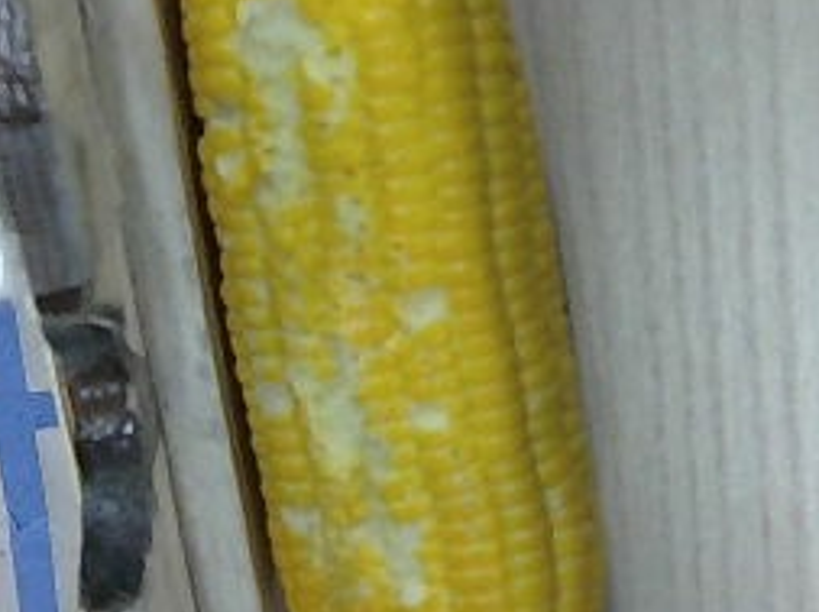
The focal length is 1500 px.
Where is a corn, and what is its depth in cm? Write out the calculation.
Location: (370, 153)
Edges: (199, 117), (518, 62)
Size in the image = √((518 - 199)² + (117 - 62)²) = 324 px
Real size ≈ 4.5 cm
Distance from the camera = focal length × real size / size in the image = 1500 × 4.5 / 324 = 20.8 cm
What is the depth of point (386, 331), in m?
0.207
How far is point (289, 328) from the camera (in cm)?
20.9
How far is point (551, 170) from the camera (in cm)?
25.1
